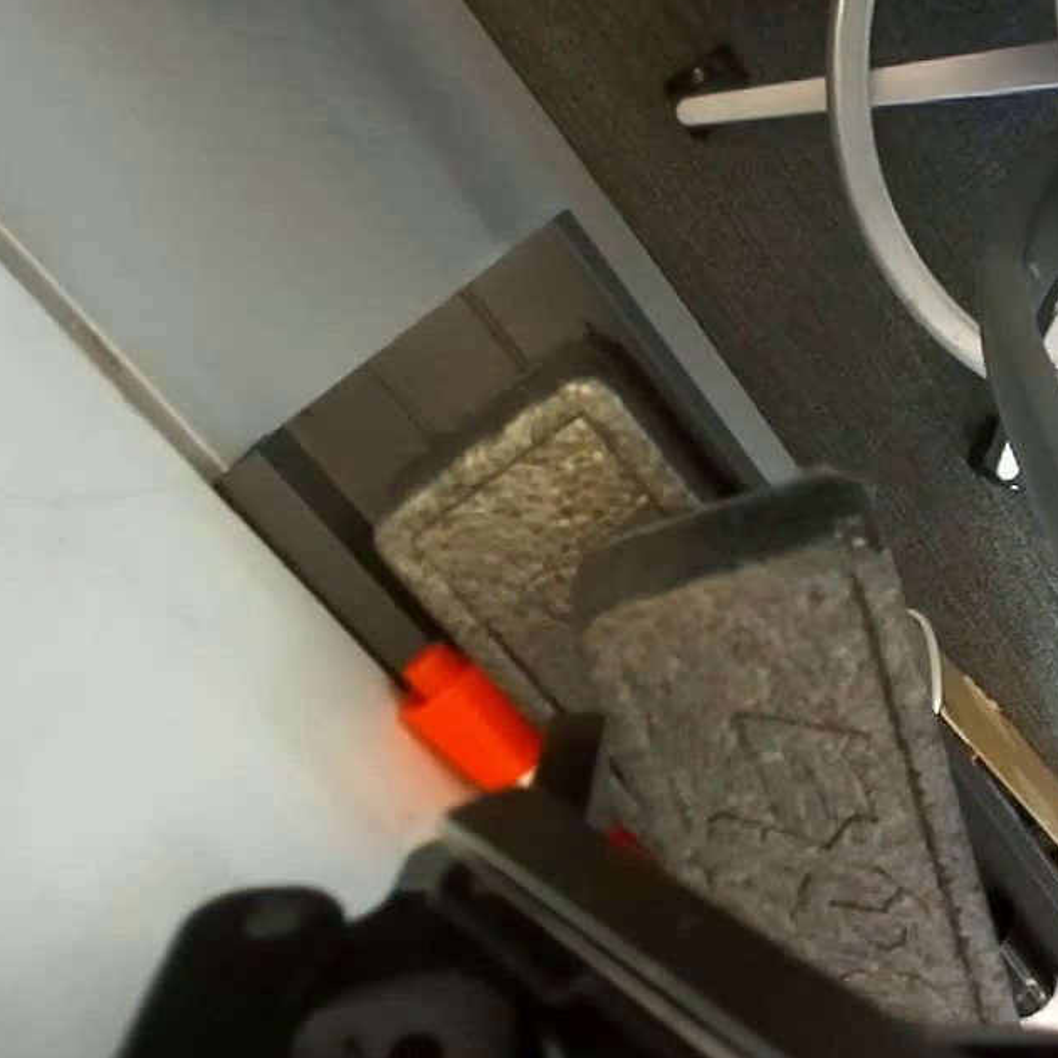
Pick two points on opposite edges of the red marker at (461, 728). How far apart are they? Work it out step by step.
Real size ≈ 1.8 cm
Edges: (435, 757), (501, 687)
Size in the image = √((501 − 435)² + (757 − 687)²) = 96 px
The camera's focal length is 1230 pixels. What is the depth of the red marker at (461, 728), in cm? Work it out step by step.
Depth = focal length × real size ÷ size in the image = 1230 × 1.8 ÷ 96 = 23.1 cm
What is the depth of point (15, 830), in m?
0.14
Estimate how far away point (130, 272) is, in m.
0.24
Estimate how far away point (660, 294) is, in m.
1.00
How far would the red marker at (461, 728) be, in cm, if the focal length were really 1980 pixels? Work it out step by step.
Depth = focal length × real size ÷ size in the image = 1980 × 1.8 ÷ 96 = 37.1 cm
